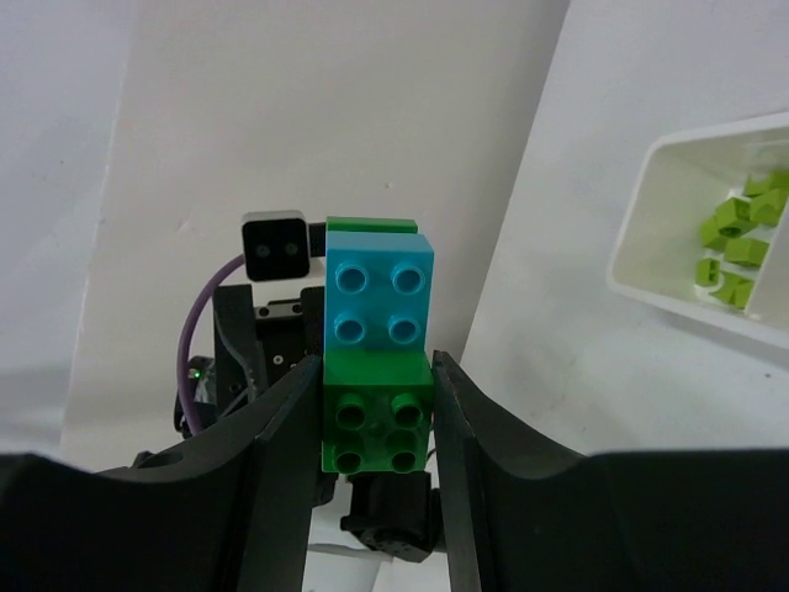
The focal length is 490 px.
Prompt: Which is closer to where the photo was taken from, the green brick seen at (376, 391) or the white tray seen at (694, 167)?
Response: green brick

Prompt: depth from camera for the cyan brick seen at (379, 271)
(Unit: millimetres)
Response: 139

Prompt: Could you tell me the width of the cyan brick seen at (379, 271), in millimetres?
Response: 30

